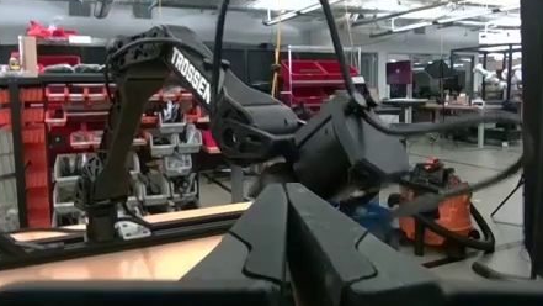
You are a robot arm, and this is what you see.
Can you tell how far the point at (80, 22) is from the camera?
4.94 meters.
Let me know the depth of the point at (113, 53).
0.49 meters.
Order the point at (397, 284) and the point at (362, 51) by distance to the camera: which is closest?
The point at (397, 284).
What depth would a depth sensor at the camera report for the point at (241, 27)?
5.11 meters.
Could you check if the point at (408, 12) is closer to the camera than 2 meters?
No.
Find the real distance, not the image one, between the point at (408, 12) and the point at (113, 53).
5.47 meters.
Give me the range from the camera to the point at (153, 194).
2.26 meters.
Measure the straight-line distance from the point at (241, 27) to the point at (362, 51).
1.65 meters.
